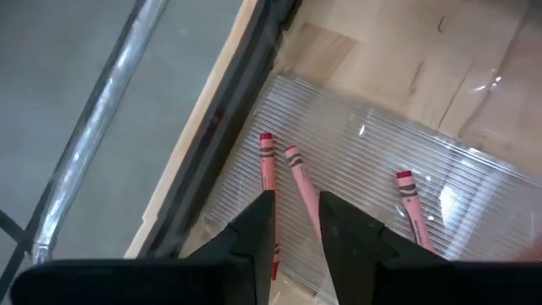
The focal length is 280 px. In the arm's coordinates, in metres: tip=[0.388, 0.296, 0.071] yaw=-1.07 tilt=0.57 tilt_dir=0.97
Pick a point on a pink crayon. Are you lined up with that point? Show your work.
Pink crayon: pixel (298, 183)
Where the gripper would land: (321, 200)
Error right in the picture: about -0.014 m
Error up in the picture: about 0.011 m
Picture right, in the arm's axes = (cos(yaw), sin(yaw)) = (cos(-1.07), sin(-1.07)) = (0.480, -0.877)
Picture up, in the arm's axes = (-sin(yaw), cos(yaw)) = (0.877, 0.480)
Move = error right * picture right + error up * picture up = -0.014 * (0.480, -0.877) + 0.011 * (0.877, 0.480) = (0.003, 0.018) m
Goal = tip + move = (0.388, 0.296) + (0.003, 0.018) = (0.391, 0.314) m
Length of the move = sqrt(0.003^2 + 0.018^2) = 0.018 m
Lined up (within 0.02 m)? 0.018 < 0.02, so yes
